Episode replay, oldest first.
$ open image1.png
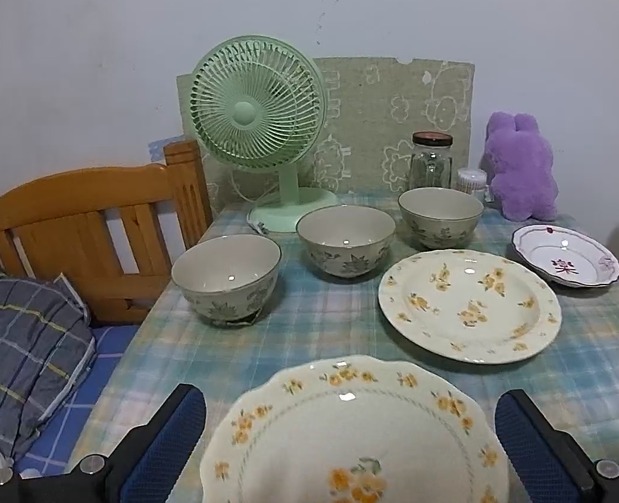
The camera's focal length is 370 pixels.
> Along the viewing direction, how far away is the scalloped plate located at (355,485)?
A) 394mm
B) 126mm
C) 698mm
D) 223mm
D
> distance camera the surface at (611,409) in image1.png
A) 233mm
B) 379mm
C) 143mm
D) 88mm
A
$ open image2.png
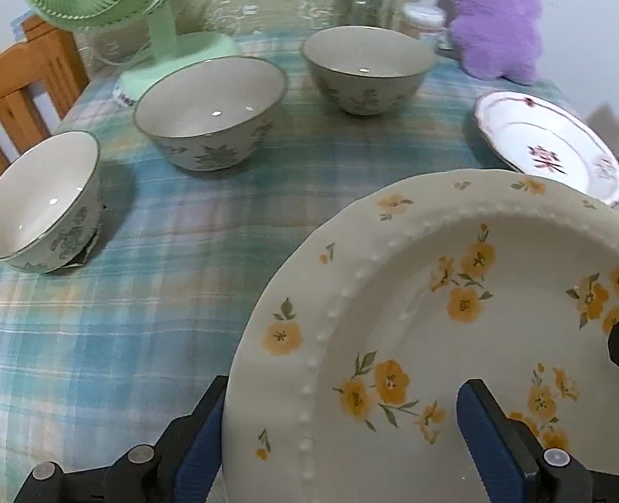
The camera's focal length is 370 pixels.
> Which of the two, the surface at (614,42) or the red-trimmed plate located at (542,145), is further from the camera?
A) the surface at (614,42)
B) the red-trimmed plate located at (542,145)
A
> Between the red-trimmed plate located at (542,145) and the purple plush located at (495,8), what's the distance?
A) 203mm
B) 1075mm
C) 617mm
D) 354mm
A
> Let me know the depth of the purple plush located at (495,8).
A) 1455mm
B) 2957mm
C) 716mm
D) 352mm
D
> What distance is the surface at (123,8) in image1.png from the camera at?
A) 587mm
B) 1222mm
A
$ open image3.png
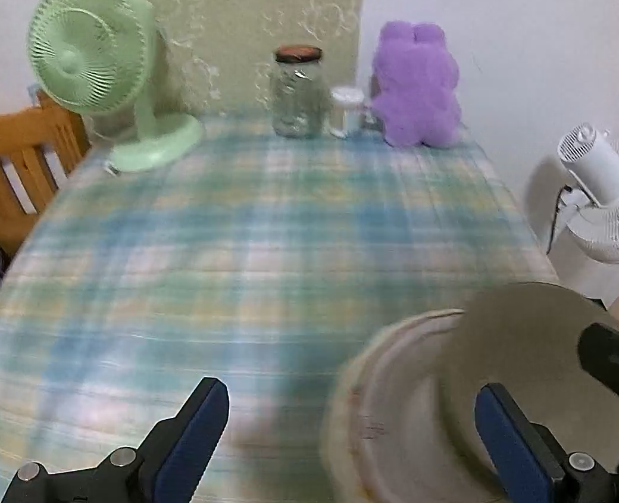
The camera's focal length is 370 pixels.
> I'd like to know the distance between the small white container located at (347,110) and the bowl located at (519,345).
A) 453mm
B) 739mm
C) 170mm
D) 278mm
A
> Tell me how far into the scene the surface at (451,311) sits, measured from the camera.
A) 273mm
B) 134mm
A
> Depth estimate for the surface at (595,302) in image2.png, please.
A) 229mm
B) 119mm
B
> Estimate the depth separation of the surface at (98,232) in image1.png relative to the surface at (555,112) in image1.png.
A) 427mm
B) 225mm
B
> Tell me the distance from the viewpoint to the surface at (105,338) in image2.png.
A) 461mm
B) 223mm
B
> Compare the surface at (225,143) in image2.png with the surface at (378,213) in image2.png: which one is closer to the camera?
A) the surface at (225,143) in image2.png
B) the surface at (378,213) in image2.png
B
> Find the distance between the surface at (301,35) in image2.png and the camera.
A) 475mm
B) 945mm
A
